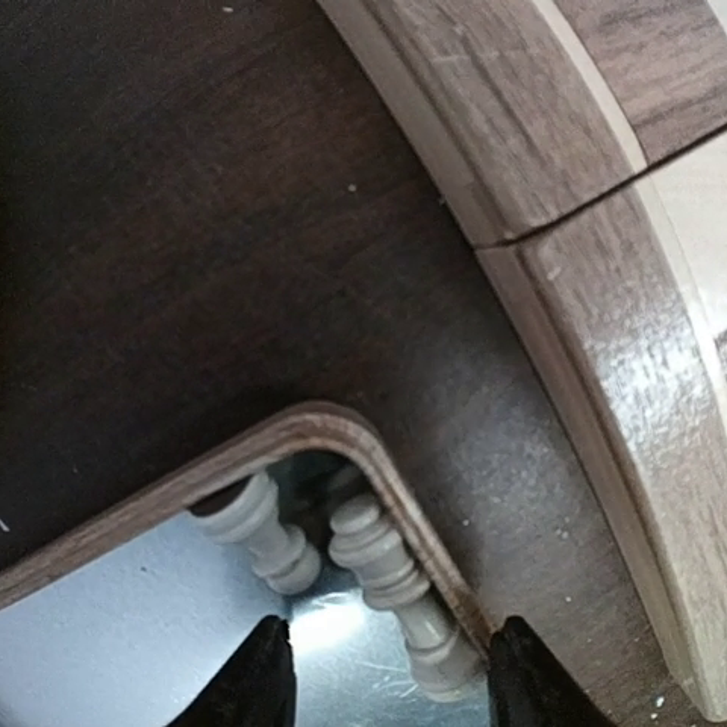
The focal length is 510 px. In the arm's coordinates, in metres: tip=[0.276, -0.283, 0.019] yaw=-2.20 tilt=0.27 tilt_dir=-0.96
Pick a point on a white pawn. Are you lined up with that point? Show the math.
White pawn: at (367, 546)
Going straight down, the gripper lands at: (391, 642)
Gap right in the picture ≈ -0.004 m
Gap up in the picture ≈ 0.024 m
Picture right, in the arm's axes = (cos(yaw), sin(yaw)) = (cos(-2.20), sin(-2.20)) = (-0.589, -0.808)
Picture up, in the arm's axes = (-sin(yaw), cos(yaw)) = (0.808, -0.589)
Move = gap right * picture right + gap up * picture up = -0.004 * (-0.589, -0.808) + 0.024 * (0.808, -0.589) = (0.022, -0.011) m
New position = tip + move = (0.276, -0.283) + (0.022, -0.011) = (0.298, -0.294) m
Distance to move = sqrt(0.022^2 + (-0.011)^2) = 0.025 m
Lined up (within 0.02 m)? 0.025 >= 0.02, so no
